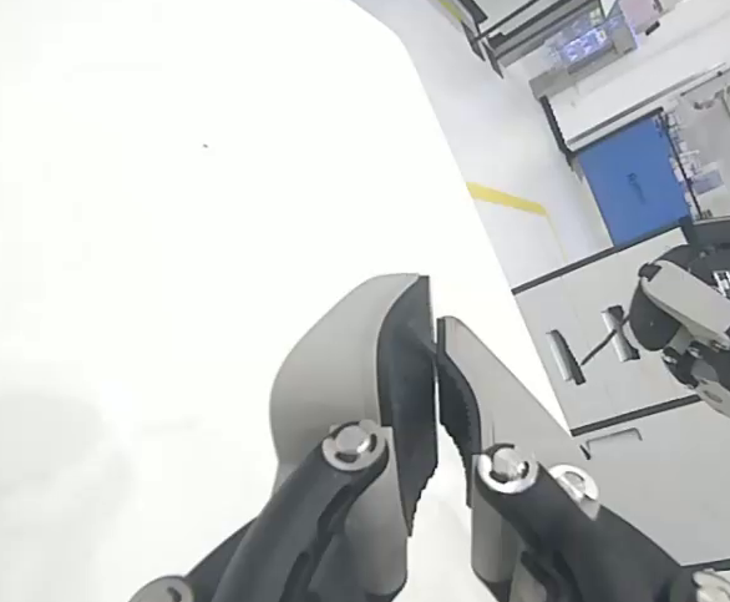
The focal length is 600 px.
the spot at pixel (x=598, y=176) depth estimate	154 inches
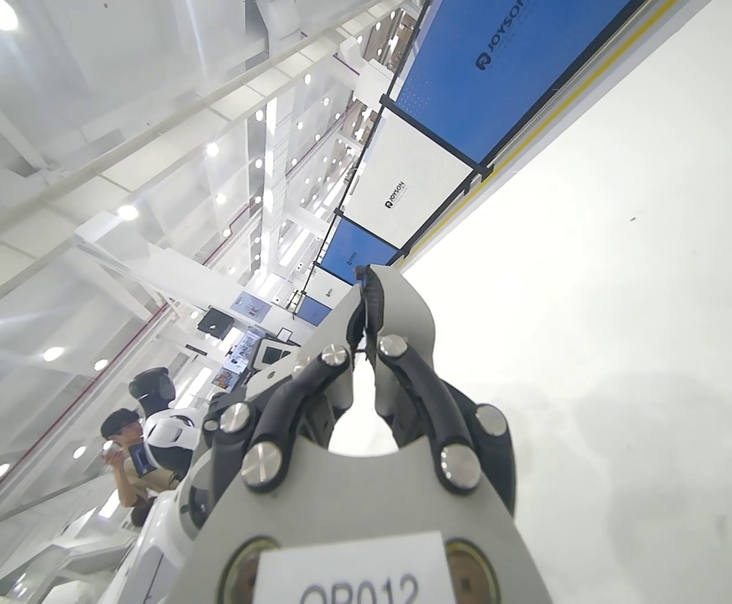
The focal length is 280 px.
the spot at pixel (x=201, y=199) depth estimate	243 inches
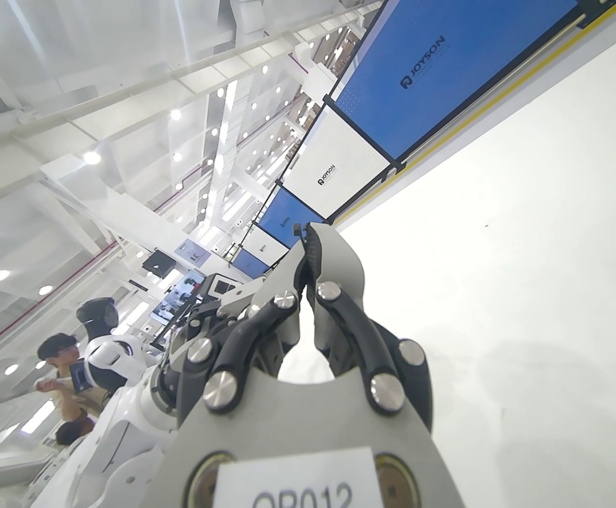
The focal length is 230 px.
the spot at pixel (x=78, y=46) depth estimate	163 inches
